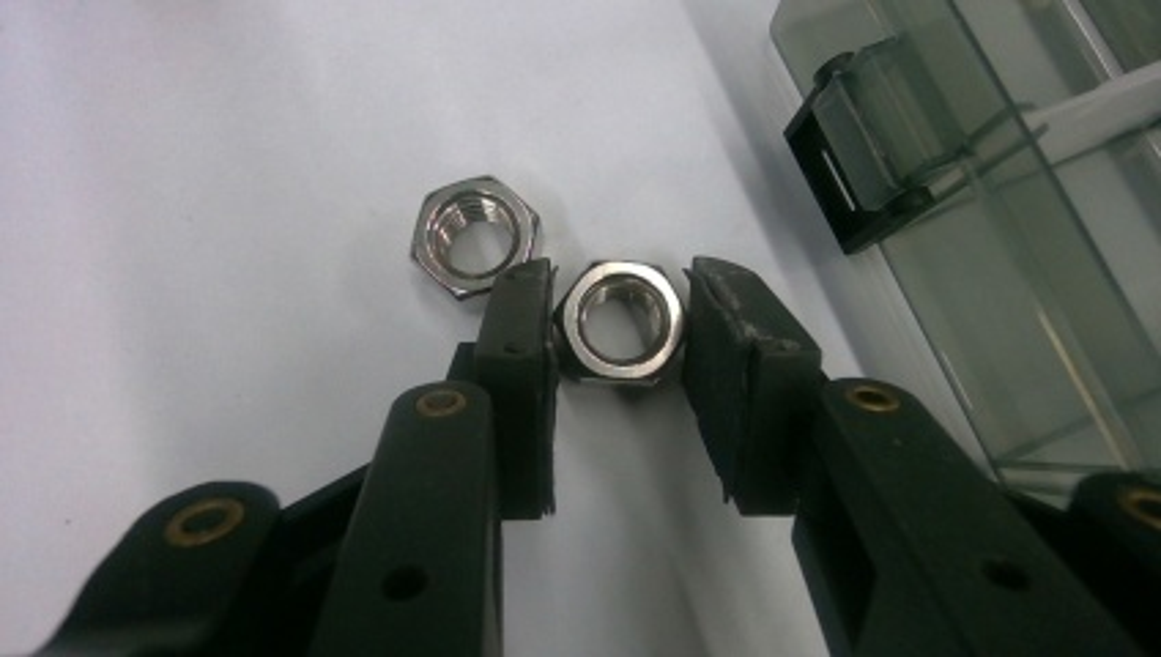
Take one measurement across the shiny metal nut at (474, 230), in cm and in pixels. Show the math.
Real size ≈ 2.0 cm
Opposite edges: (431, 275), (514, 191)
Size in pixels = √((514 − 431)² + (275 − 191)²) = 118 px
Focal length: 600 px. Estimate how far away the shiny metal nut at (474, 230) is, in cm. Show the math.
Depth = focal length × real size / size in pixels = 600 × 2.0 / 118 = 10.2 cm
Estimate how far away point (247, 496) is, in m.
0.060
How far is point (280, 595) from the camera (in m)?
0.057
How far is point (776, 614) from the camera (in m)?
0.101
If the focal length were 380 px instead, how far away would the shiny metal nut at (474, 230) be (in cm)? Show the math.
Depth = focal length × real size / size in pixels = 380 × 2.0 / 118 = 6.4 cm
